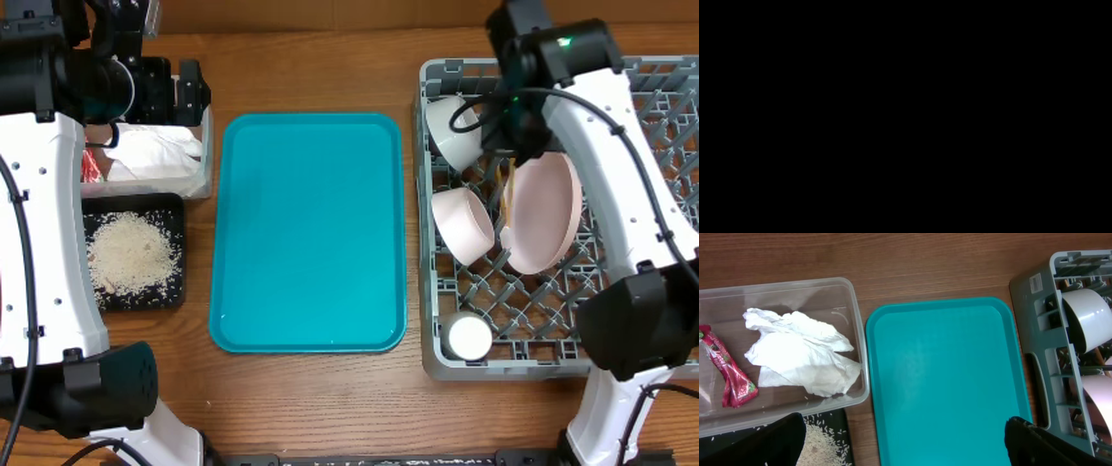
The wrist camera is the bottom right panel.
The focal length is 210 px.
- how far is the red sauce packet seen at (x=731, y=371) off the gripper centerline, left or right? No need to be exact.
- Left 11 inches.
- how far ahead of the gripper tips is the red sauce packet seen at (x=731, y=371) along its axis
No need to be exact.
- Roughly 8 inches.
